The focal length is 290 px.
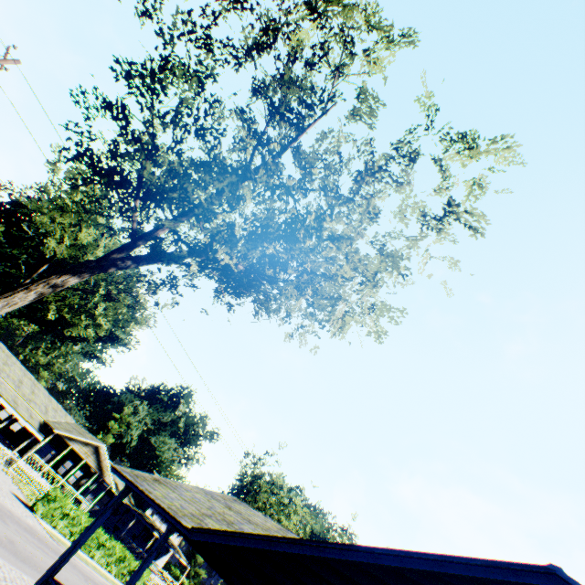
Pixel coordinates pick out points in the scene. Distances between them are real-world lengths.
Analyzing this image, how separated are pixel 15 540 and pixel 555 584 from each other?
23727 millimetres

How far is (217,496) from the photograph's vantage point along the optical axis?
1131cm

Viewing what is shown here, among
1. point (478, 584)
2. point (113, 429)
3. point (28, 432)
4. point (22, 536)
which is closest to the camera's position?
point (478, 584)

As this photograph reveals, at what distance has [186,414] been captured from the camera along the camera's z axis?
75250 millimetres

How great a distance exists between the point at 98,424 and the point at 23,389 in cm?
4121

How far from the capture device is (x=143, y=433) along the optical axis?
68.7m

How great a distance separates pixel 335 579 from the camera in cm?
541

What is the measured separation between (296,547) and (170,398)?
79.5 meters

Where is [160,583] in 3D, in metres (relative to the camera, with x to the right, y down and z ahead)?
(-19.54, 43.08, 43.28)

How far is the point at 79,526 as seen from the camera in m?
25.3

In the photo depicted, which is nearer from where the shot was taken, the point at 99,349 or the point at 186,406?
the point at 99,349

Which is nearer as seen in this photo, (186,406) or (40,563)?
(40,563)

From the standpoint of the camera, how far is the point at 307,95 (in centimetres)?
895

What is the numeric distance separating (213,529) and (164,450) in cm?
6993

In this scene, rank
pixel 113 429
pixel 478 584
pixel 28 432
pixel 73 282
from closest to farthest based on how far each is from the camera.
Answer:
pixel 478 584 → pixel 73 282 → pixel 28 432 → pixel 113 429

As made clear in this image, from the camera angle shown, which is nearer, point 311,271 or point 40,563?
point 311,271

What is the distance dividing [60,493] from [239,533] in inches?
1101

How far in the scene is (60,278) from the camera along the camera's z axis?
7.89 meters

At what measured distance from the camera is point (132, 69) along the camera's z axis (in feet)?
21.1

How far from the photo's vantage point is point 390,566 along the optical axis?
4.93m

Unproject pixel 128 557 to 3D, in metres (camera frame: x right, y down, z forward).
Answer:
(-15.85, 25.56, 28.25)

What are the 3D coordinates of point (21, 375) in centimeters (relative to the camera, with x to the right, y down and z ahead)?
(-3304, 1008, 3566)

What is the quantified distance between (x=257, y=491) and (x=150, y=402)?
128 ft
